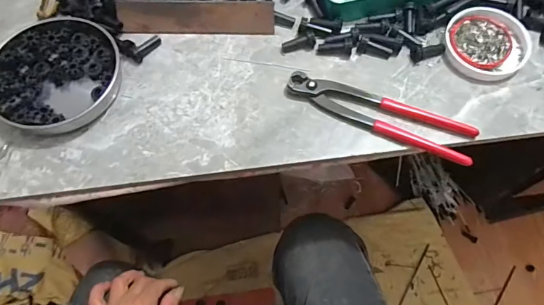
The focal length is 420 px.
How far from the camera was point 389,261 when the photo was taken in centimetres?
115.6

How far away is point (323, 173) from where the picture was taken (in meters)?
1.242

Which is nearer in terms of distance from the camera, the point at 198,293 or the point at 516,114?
the point at 516,114

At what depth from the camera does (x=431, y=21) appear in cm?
48.7

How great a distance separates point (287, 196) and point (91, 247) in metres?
0.544

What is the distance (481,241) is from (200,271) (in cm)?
79.2

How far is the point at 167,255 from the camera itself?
1.168 metres

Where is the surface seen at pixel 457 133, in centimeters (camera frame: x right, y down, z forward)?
(19.3, -1.9, 43.9)

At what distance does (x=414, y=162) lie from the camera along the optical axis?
4.004 ft

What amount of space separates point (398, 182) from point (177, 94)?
0.906 m

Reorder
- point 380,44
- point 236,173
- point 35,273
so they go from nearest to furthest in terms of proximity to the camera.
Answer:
point 236,173, point 380,44, point 35,273

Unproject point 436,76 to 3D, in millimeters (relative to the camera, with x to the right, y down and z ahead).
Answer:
(182, -84, 465)

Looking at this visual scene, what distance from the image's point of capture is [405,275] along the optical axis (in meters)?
1.149

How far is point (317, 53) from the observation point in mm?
479

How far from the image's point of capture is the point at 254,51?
0.483m

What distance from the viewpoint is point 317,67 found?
46.7 centimetres

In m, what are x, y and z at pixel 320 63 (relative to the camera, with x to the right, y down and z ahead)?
(0.054, -0.100, 0.470)

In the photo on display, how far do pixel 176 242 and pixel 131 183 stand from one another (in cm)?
78.8

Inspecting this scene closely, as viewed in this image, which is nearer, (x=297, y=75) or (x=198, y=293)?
(x=297, y=75)

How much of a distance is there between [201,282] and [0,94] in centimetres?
83.5

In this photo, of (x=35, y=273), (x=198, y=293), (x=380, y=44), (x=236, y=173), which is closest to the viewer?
(x=236, y=173)

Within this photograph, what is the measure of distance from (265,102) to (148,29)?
0.168 meters

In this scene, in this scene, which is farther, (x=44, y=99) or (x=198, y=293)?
(x=198, y=293)
